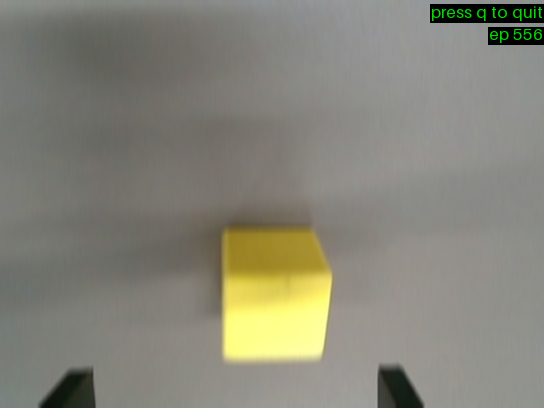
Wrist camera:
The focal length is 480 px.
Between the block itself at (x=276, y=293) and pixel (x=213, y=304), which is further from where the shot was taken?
Pixel (x=213, y=304)

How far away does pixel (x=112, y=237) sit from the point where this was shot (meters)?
About 0.249 meters

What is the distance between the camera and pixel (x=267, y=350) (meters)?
About 0.226 meters

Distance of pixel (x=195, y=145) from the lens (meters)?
About 0.234 meters

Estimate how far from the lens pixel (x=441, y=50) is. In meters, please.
About 0.226 meters

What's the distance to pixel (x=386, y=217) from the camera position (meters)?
About 0.260 meters

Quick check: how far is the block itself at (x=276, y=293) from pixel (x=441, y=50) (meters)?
About 0.138 meters

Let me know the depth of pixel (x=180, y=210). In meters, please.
About 0.247 meters

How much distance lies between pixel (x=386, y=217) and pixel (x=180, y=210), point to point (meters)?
About 0.110 meters

